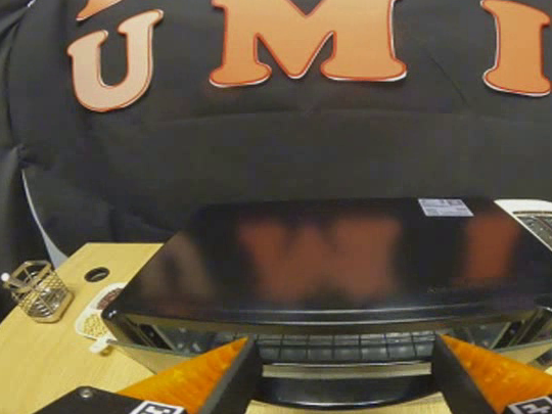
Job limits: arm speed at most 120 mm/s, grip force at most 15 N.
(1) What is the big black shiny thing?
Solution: A toaster oven.
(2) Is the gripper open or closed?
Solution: The gripper is open.
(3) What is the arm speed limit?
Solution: 120 mm/s.
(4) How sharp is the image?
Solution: Somewhat soft and blurry.
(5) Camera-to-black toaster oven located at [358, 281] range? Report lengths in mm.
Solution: 217 millimeters
